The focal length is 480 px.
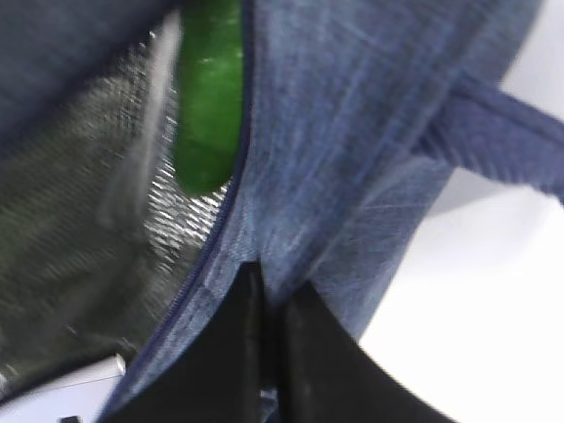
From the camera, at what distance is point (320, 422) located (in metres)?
0.06

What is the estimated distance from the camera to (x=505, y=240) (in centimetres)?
16.2

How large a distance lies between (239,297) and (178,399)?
1.34 inches

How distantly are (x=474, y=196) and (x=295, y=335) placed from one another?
0.353 feet

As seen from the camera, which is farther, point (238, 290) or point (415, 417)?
point (238, 290)

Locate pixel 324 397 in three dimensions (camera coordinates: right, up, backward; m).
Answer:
(0.006, -0.026, -0.068)

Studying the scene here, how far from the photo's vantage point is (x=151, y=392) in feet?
0.23

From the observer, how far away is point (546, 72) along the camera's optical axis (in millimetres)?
144

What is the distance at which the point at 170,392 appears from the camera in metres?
0.07

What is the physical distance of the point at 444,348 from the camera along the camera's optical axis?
0.614 feet

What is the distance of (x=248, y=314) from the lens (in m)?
0.09

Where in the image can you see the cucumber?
[209, 100]

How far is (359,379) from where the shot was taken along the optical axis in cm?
7.3

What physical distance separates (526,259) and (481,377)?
1.89 inches

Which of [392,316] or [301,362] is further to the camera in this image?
[392,316]

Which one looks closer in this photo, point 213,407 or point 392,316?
point 213,407

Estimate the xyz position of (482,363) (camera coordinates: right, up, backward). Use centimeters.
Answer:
(7.1, -5.4, -17.6)
